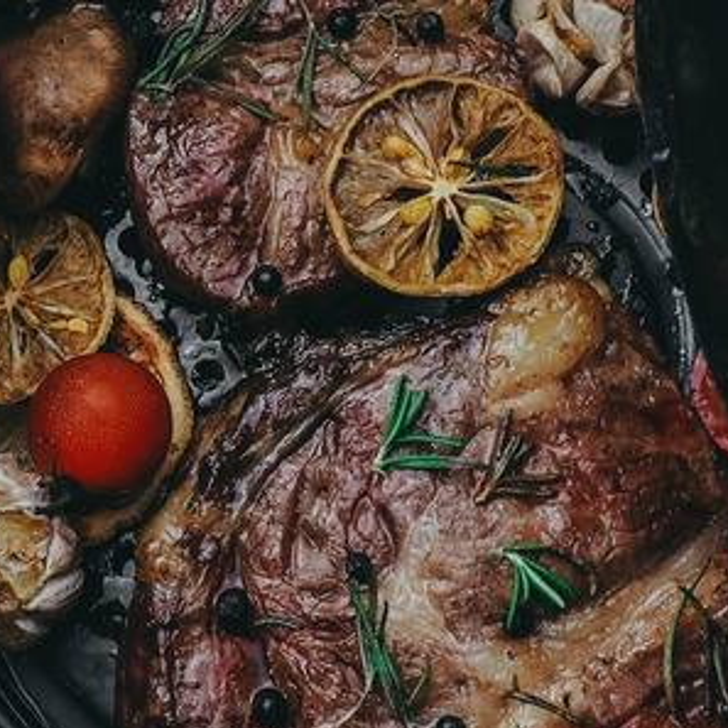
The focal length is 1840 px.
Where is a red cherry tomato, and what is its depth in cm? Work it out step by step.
Position in the image: (101, 422)
Endpoints: (30, 405), (170, 439)
Span in the image = √((170 - 30)² + (439 - 405)²) = 144 px
Physical span ≈ 2.8 cm
Depth = focal length × physical span / span in the image = 1840 × 2.8 / 144 = 35.8 cm
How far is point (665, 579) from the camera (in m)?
0.36
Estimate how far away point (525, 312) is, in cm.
36.2
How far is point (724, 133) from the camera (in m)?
0.25
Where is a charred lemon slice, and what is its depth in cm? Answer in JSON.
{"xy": [13, 420], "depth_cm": 38.4}
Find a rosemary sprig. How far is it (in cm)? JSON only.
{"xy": [378, 653], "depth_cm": 35.0}
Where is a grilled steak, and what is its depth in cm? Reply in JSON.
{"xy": [457, 601], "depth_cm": 35.7}
